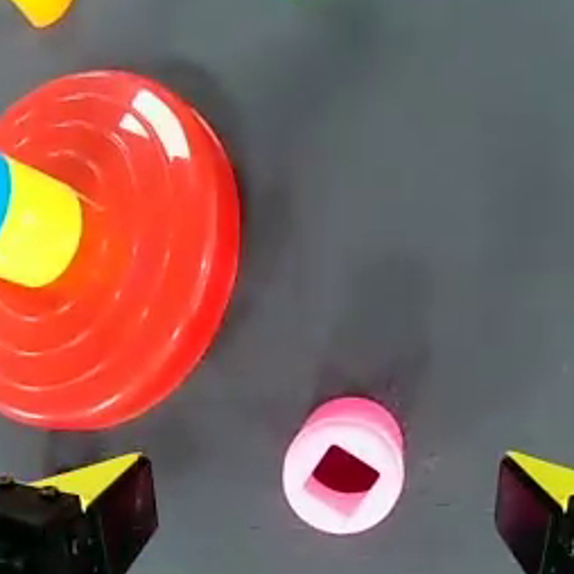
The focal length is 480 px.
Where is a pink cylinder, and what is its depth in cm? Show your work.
Position in the image: (346, 455)
Edges: (283, 466), (403, 466)
Span in pixels = 403 - 283 = 120 px
Actual span ~ 3.4 cm
Distance = focal length * actual span / span in pixels = 480 * 3.4 / 120 = 13.6 cm
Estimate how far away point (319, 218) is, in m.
0.196
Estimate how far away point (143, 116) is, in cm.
18.1
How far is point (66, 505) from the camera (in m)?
0.071
